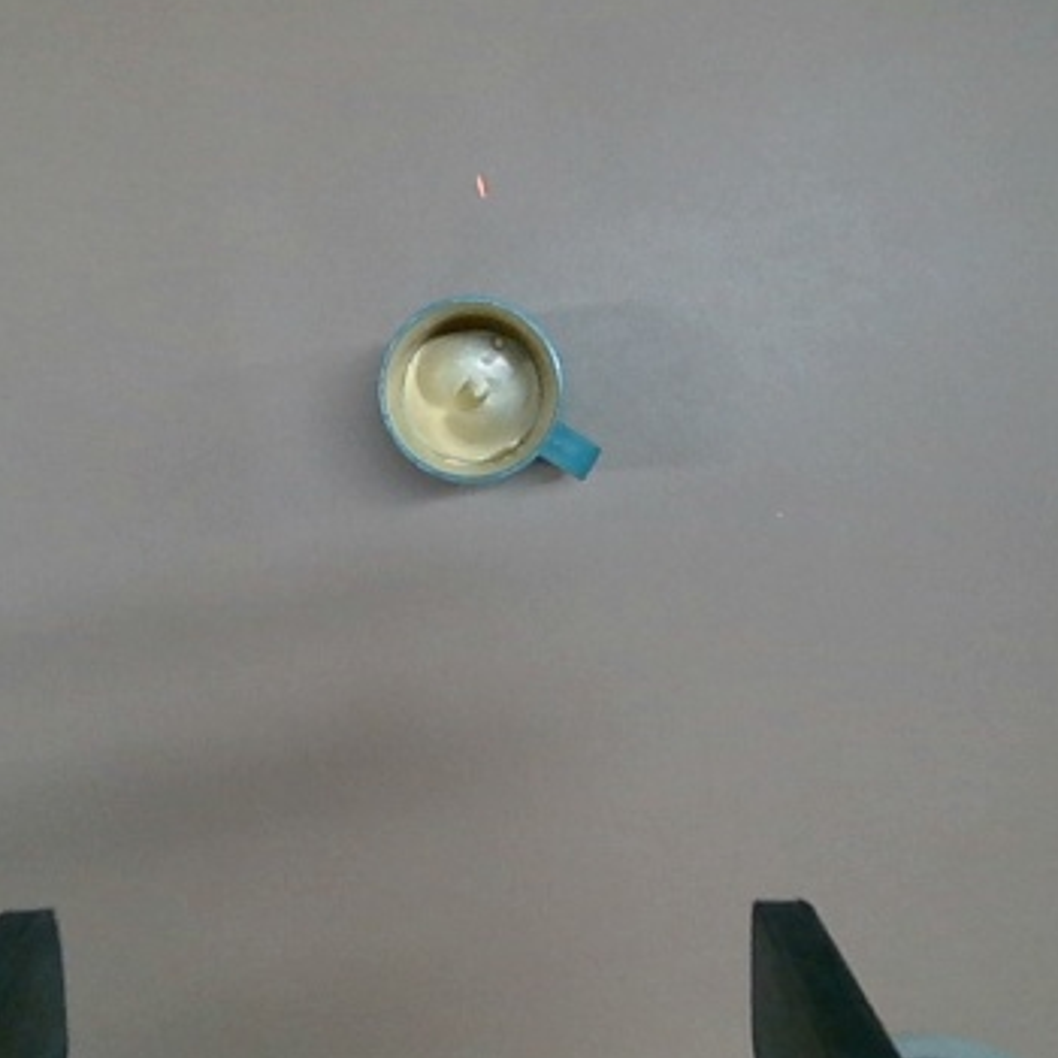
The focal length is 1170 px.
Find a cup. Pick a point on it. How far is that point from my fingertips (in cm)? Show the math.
Where the fingertips would meet: pixel (408, 926), depth ≈ 16.4 cm
Cup: pixel (473, 376), depth ≈ 60.8 cm
Forward = object depth − fingertip depth = 60.8 − 16.4 = 44.4 cm
Right of the fingertips ≈ 0.5 cm
Down from the fingertips ≈ -12.4 cm
Total distance = √(forward² + right² + down²) = √(44.4² + 0.5² + (-12.4)²) = 46.1 cm
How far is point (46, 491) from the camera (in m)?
0.616
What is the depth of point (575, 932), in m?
0.625
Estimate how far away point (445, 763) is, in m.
0.621
